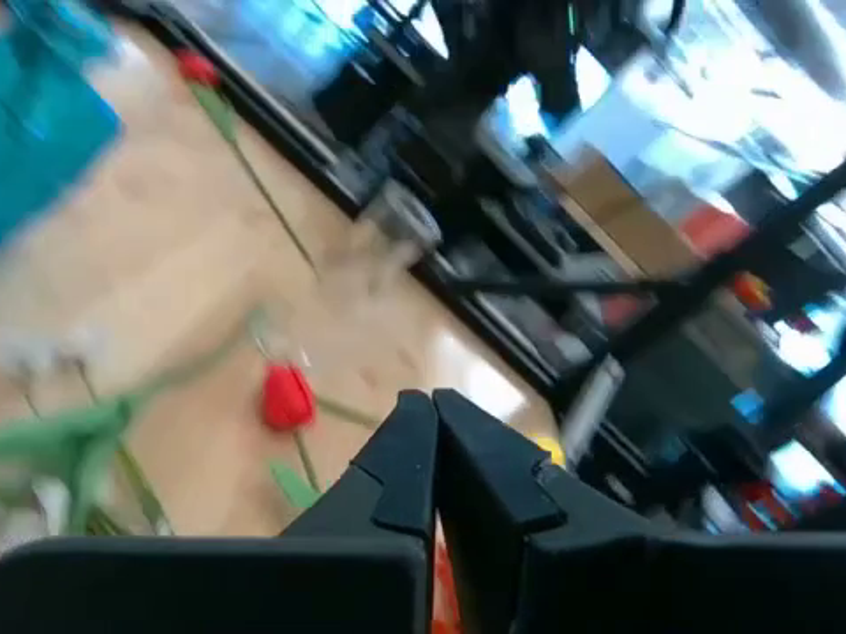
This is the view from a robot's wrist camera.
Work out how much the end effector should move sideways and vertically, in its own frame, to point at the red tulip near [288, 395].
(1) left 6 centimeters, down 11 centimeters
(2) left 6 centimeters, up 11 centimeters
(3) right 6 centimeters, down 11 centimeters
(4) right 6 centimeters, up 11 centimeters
(1)

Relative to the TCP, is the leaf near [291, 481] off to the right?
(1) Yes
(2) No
(2)

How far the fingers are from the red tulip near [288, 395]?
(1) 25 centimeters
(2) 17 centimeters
(1)

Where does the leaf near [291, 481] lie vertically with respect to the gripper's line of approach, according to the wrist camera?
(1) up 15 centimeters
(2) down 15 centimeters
(2)

